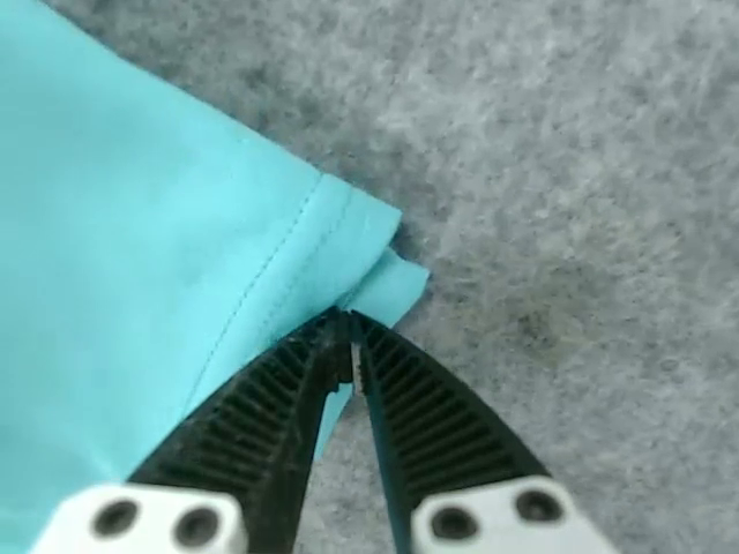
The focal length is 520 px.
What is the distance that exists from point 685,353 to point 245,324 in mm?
114

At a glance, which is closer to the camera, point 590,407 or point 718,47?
point 718,47

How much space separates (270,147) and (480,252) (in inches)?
2.19

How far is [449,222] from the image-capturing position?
0.411 ft

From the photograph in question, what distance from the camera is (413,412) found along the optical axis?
0.096m

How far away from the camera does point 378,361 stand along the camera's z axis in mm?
112

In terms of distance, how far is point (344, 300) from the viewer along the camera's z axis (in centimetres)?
12.5

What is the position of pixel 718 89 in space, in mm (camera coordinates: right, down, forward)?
(75, -38, 111)

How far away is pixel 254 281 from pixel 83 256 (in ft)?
0.137

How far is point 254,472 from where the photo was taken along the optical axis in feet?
0.275

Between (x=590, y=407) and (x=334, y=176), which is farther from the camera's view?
(x=590, y=407)

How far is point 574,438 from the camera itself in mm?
151

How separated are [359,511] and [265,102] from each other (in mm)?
126

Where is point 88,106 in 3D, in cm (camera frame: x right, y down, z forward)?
(-5.7, -3.4, 11.0)

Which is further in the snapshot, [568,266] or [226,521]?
[568,266]

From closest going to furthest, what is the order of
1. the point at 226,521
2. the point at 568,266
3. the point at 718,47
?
1. the point at 226,521
2. the point at 718,47
3. the point at 568,266

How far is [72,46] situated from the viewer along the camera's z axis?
10.9 cm

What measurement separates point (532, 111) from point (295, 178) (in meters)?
0.054

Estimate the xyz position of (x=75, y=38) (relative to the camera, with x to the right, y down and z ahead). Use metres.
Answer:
(-0.060, -0.048, 0.110)

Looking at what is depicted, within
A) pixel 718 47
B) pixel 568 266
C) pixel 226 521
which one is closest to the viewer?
pixel 226 521

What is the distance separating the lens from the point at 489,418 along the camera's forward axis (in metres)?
0.092

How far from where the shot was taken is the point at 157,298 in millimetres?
127

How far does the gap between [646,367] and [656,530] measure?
6.4cm
